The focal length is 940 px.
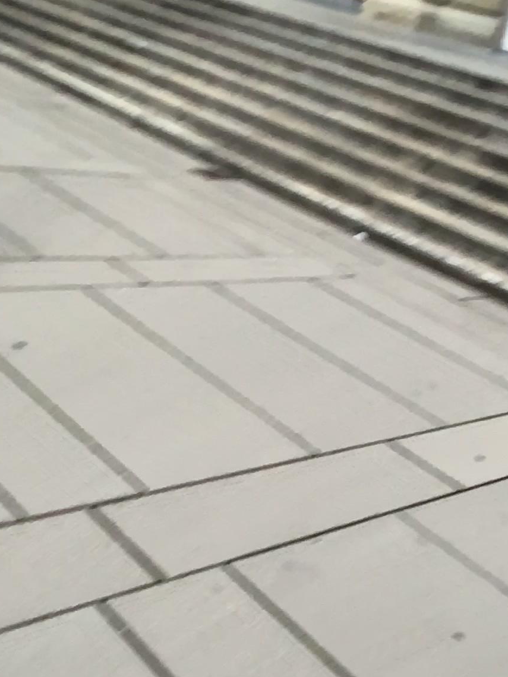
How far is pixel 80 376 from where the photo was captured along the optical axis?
3.69m

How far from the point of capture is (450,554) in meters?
2.96

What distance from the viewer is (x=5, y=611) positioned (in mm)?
2290

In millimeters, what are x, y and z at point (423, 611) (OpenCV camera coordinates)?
(483, 779, 2625)

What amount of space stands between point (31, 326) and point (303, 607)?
2018 mm

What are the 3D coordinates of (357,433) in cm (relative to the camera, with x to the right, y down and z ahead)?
(41, 38, 370)

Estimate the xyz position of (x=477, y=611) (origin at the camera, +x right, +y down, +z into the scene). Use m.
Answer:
(0.65, 0.80, 2.68)

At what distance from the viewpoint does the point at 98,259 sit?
503 centimetres

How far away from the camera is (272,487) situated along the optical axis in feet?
10.3

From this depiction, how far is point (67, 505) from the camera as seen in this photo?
279 centimetres

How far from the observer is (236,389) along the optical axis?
153 inches

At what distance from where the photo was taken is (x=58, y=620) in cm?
229

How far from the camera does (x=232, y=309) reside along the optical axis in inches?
188
